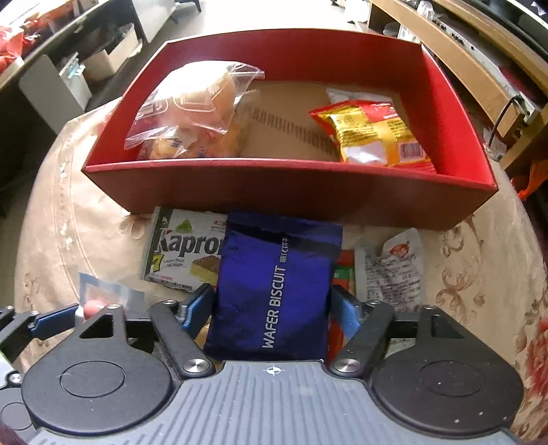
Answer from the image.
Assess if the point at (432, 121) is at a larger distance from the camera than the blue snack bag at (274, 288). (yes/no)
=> Yes.
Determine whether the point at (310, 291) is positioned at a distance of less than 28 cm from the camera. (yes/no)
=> Yes.
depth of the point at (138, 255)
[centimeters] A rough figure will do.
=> About 18 cm.
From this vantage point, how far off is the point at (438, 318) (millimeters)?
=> About 74 mm.
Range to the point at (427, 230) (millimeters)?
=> About 173 mm.
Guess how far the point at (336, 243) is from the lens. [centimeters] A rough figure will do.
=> About 15 cm.
